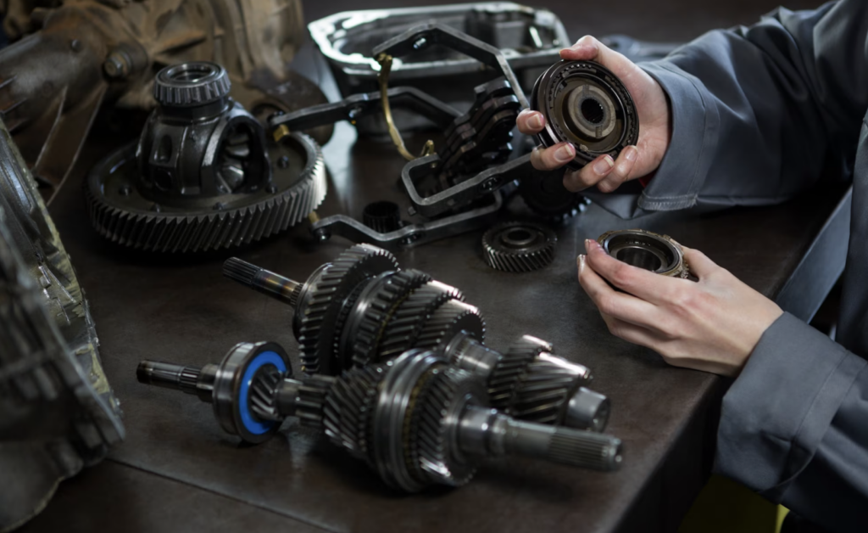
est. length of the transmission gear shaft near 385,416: 0.343 m
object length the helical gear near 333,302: 0.105 m
